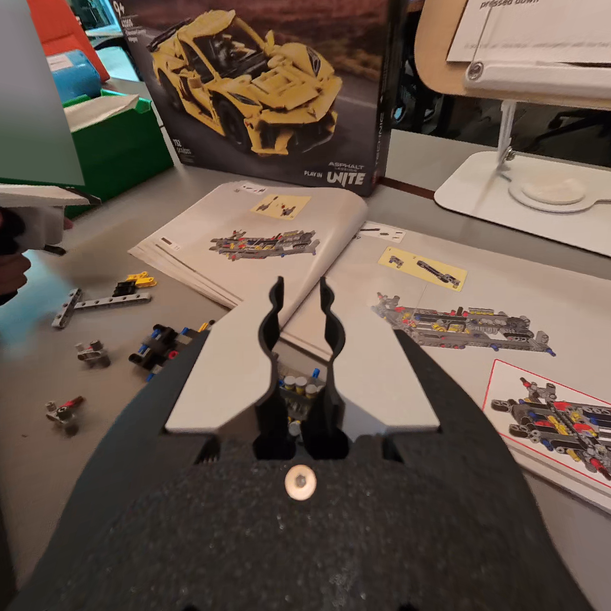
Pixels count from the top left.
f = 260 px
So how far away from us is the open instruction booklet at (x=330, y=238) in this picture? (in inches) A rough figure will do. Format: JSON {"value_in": 11}
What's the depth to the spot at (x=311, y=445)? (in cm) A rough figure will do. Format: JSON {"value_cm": 18}
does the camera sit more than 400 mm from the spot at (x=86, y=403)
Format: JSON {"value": false}
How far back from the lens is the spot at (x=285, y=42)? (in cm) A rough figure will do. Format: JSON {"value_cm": 28}
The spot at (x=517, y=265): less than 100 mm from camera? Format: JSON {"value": false}
